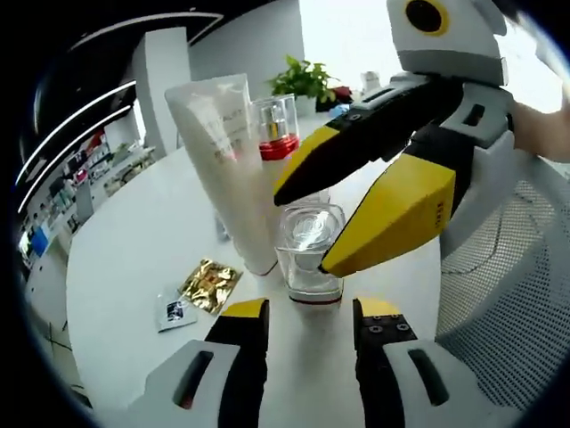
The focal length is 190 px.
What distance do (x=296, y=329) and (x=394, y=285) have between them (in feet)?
0.346

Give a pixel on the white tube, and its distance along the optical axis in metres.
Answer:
(230, 160), 0.100 metres

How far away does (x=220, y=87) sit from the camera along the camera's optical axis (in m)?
0.081

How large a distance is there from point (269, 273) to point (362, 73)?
0.965 m

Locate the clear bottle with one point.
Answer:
[309,252]

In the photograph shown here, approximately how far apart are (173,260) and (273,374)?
207mm

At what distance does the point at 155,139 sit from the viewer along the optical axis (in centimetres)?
183.2

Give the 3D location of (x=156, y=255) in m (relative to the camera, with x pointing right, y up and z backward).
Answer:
(-0.238, -0.059, -0.232)

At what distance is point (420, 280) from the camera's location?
6.52 inches

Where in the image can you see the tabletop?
(134, 241)

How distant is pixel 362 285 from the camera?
0.175 meters

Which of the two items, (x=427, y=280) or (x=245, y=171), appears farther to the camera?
(x=427, y=280)

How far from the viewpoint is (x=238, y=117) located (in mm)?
99

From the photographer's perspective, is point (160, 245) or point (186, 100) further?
point (160, 245)

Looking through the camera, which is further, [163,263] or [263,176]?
[163,263]

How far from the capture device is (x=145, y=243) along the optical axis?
256mm

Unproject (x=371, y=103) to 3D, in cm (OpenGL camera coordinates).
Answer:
(3.8, 6.3, -8.5)

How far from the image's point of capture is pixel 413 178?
0.159 ft

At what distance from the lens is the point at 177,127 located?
7.2cm

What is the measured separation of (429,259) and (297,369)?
184mm
